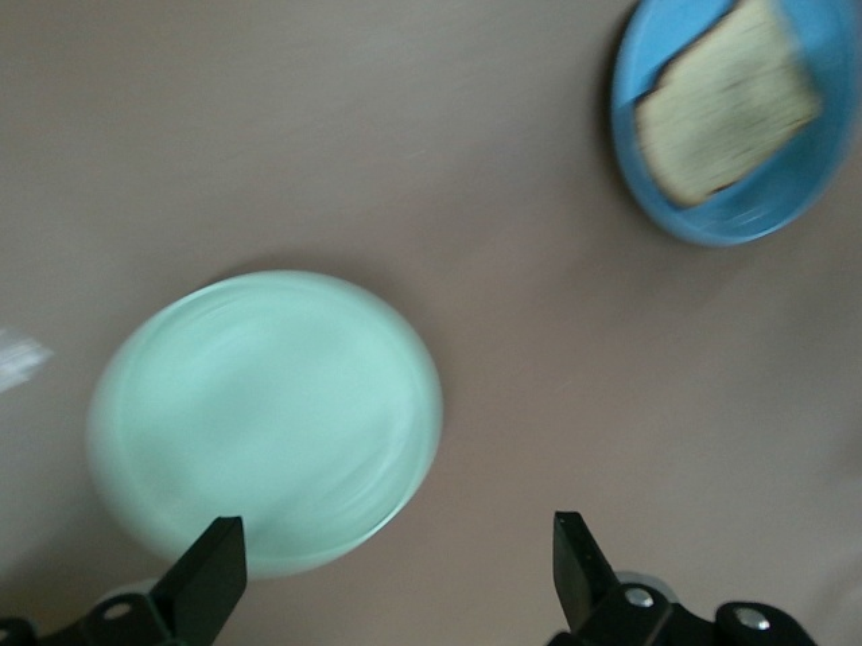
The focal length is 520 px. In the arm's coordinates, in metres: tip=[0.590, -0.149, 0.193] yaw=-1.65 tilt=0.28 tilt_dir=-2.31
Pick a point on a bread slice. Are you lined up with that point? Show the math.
Bread slice: pixel (734, 94)
Spot straight below the gripper: (354, 351)
Offset right in the picture ≈ 0.267 m
Offset up in the picture ≈ 0.163 m
Picture right, in the arm's axes = (cos(yaw), sin(yaw)) = (cos(-1.65), sin(-1.65)) = (-0.079, -0.997)
Picture up, in the arm's axes = (-sin(yaw), cos(yaw)) = (0.997, -0.079)
Move = offset right × picture right + offset up × picture up = 0.267 × (-0.079, -0.997) + 0.163 × (0.997, -0.079) = (0.141, -0.279) m
New position = tip + move = (0.590, -0.149) + (0.141, -0.279) = (0.731, -0.428) m
Length of the move = √(0.141² + (-0.279)²) = 0.313 m
Lined up (within 0.02 m)? 0.313 ≥ 0.02, so no
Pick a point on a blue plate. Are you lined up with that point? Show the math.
Blue plate: pixel (773, 195)
Spot straight below the gripper: (354, 351)
Offset right in the picture ≈ 0.314 m
Offset up in the picture ≈ 0.094 m
Picture right, in the arm's axes = (cos(yaw), sin(yaw)) = (cos(-1.65), sin(-1.65)) = (-0.079, -0.997)
Picture up, in the arm's axes = (-sin(yaw), cos(yaw)) = (0.997, -0.079)
Move = offset right × picture right + offset up × picture up = 0.314 × (-0.079, -0.997) + 0.094 × (0.997, -0.079) = (0.069, -0.320) m
New position = tip + move = (0.590, -0.149) + (0.069, -0.320) = (0.659, -0.469) m
Length of the move = √(0.069² + (-0.320)²) = 0.327 m
Lined up (within 0.02 m)? 0.327 ≥ 0.02, so no
